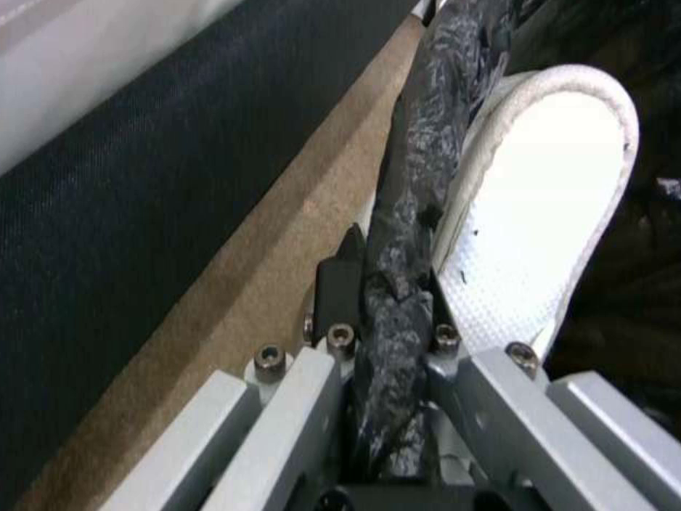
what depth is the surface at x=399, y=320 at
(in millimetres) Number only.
93
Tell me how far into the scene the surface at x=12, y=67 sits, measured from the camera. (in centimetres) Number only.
10.9
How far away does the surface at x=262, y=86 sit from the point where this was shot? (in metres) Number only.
0.212
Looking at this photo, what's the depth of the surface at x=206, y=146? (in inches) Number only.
7.5
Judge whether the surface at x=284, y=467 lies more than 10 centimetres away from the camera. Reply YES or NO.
NO
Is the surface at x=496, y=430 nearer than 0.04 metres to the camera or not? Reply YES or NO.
NO
